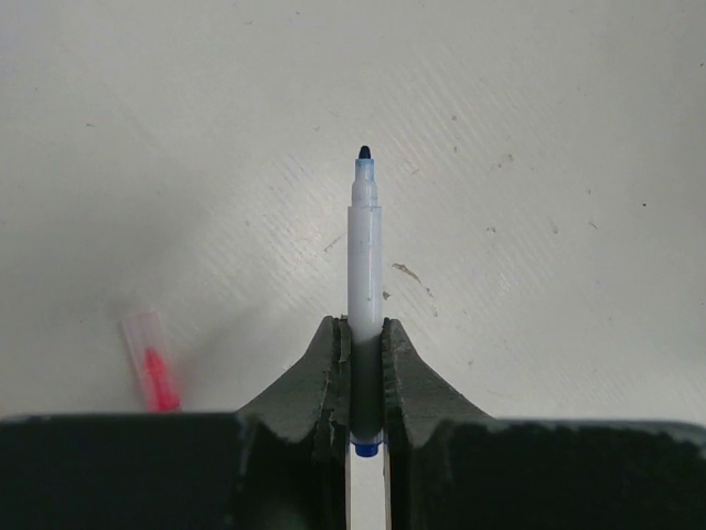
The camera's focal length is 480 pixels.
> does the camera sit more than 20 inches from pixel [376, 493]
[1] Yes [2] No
2
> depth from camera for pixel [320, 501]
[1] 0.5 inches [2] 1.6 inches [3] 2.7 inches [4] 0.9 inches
3
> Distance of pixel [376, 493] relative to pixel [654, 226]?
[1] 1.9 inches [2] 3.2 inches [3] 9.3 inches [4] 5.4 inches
3
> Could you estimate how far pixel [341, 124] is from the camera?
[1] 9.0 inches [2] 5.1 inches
1
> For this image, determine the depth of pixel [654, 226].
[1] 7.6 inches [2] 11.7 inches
2
